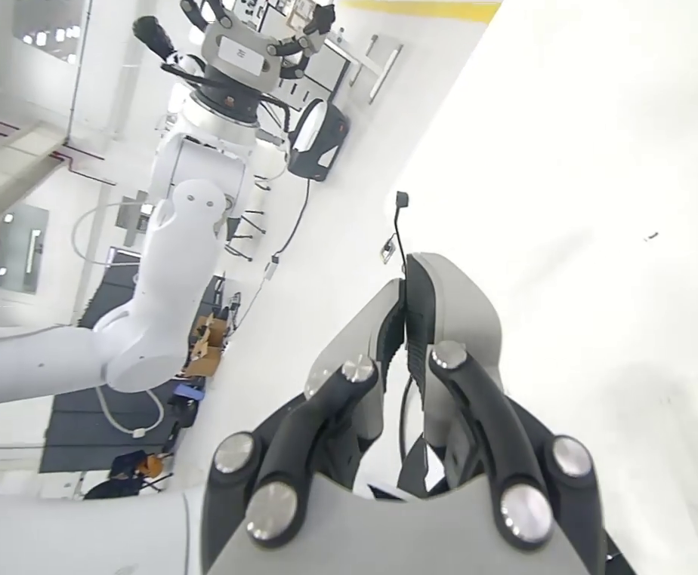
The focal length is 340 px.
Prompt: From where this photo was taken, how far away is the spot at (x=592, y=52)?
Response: About 13.7 in.

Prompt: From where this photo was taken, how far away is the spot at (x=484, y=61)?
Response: About 20.4 in.

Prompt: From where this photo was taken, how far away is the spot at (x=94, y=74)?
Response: About 239.7 in.

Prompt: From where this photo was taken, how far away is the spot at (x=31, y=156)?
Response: About 250.6 in.

